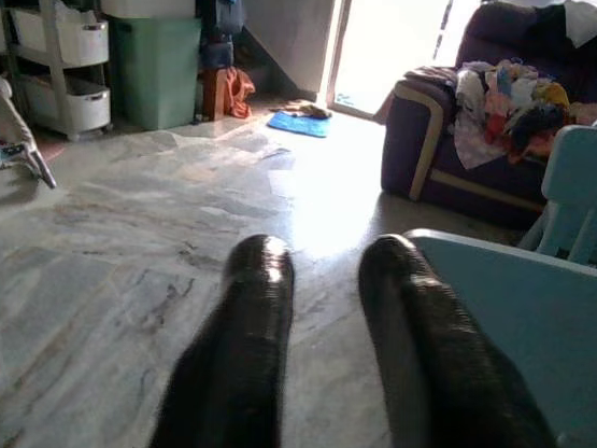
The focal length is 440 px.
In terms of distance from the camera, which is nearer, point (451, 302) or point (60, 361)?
point (451, 302)

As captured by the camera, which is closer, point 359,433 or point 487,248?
point 487,248

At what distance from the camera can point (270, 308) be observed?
2.89 inches

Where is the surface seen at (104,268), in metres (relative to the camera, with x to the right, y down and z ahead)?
(-0.604, 0.140, 1.349)

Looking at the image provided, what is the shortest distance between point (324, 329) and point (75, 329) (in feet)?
2.216

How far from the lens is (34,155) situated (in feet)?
5.289

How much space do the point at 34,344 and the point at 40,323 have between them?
0.071m

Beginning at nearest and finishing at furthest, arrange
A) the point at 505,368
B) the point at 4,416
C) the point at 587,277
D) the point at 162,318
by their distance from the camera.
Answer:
the point at 505,368 → the point at 587,277 → the point at 4,416 → the point at 162,318

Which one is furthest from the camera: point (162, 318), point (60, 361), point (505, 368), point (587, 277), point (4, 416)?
point (162, 318)

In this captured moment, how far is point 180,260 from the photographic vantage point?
1.430m

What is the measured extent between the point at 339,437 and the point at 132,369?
52.3 cm

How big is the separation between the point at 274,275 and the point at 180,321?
1.203 meters

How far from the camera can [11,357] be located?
3.414ft

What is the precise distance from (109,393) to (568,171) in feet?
3.986

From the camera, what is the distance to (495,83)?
1804 millimetres

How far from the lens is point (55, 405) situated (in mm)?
956

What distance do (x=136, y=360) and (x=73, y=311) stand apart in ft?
0.840

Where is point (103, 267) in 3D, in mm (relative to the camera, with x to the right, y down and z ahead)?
(-607, 137, 1348)

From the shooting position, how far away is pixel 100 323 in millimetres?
1164

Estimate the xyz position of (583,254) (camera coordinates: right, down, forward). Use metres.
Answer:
(0.772, 0.083, 1.168)

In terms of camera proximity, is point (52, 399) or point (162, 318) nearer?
point (52, 399)

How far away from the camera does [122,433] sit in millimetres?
925

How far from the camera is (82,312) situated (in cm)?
118.7
